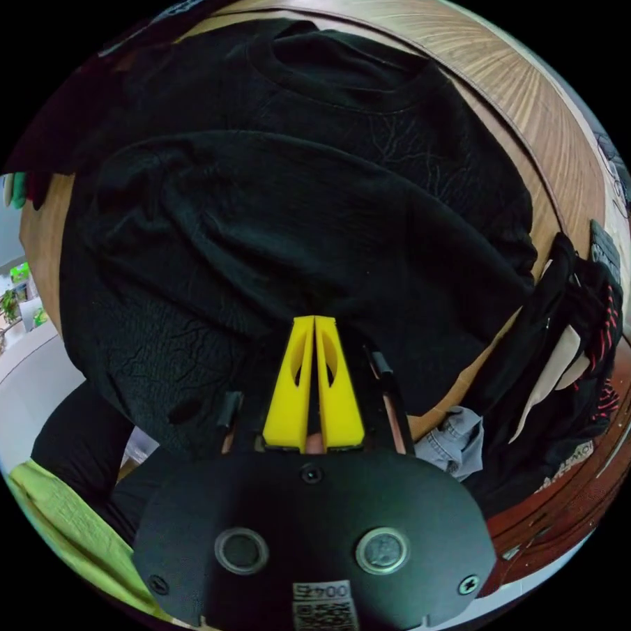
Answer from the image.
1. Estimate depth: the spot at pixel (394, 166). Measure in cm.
11.1
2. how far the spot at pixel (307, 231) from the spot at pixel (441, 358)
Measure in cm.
15.5
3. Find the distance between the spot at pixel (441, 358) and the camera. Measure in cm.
15.0
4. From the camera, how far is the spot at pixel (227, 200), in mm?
121
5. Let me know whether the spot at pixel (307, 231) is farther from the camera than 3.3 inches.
yes
